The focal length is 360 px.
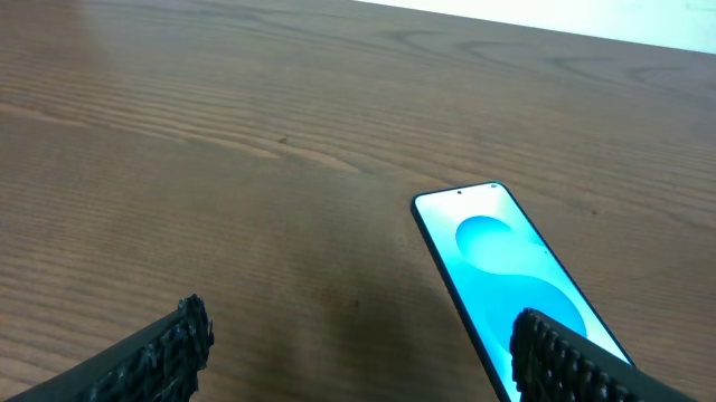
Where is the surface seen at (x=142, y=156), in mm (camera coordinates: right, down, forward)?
(-163, -33, 270)

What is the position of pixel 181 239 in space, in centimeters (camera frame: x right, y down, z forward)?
(-11.1, 2.4, 22.5)

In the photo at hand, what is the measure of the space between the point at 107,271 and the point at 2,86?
24.1 centimetres

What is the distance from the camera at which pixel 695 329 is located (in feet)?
0.702

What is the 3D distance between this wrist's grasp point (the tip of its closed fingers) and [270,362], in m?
0.108

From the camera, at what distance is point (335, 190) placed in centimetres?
26.4

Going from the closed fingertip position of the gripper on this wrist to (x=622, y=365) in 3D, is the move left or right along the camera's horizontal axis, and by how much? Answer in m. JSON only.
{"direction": "right", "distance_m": 0.049}

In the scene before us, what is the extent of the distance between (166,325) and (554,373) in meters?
0.087

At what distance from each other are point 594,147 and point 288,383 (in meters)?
0.321

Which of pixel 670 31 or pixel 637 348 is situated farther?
pixel 670 31

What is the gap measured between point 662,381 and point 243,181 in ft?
0.915

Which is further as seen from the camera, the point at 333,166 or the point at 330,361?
the point at 333,166

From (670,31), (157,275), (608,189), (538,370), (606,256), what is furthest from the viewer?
(670,31)

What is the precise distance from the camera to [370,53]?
0.411 metres

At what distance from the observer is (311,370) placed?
0.595 feet

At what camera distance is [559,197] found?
28.1cm

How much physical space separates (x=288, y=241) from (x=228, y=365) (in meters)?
0.079

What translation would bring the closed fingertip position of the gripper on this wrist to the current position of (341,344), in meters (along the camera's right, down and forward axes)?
(-0.009, 0.042, 0.096)

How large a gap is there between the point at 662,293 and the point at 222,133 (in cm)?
33.3

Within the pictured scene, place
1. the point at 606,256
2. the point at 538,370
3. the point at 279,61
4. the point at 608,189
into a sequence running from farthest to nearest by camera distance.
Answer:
the point at 279,61 > the point at 608,189 > the point at 606,256 > the point at 538,370

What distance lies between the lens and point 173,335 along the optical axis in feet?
0.272

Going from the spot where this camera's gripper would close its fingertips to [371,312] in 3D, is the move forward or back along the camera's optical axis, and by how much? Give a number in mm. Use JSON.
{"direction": "forward", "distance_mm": 109}

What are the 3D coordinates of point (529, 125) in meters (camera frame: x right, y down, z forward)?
(0.160, -0.072, 0.342)

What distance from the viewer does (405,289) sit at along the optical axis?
0.216 m

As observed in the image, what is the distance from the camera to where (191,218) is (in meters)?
0.236

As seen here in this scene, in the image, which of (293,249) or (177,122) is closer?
(293,249)

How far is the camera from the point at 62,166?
0.256 m
